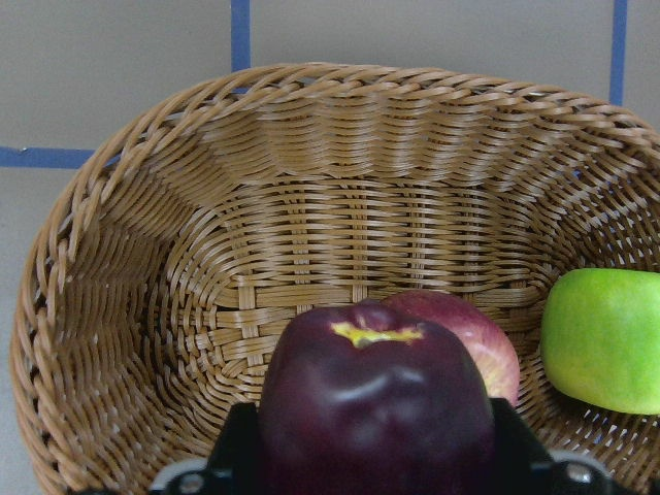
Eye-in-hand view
[request] Which would the camera see as farther away: point (190, 120) or point (574, 360)?
[reply] point (574, 360)
[request] i need the depth for point (295, 109)
(in cm) Leave out the unit.
[reply] 21.3
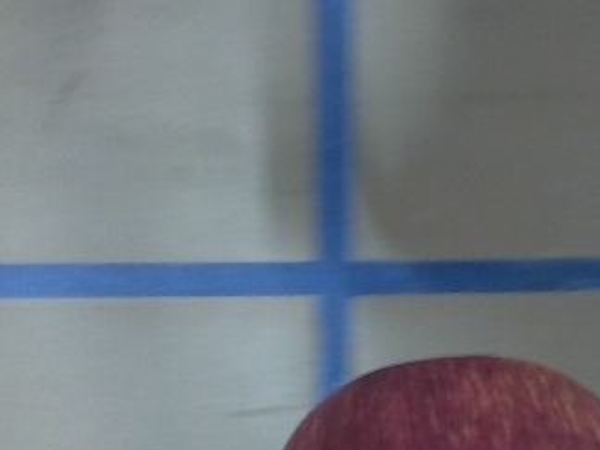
[request] i need the depth for point (52, 193)
(in cm) Leave out the unit.
[reply] 23.3
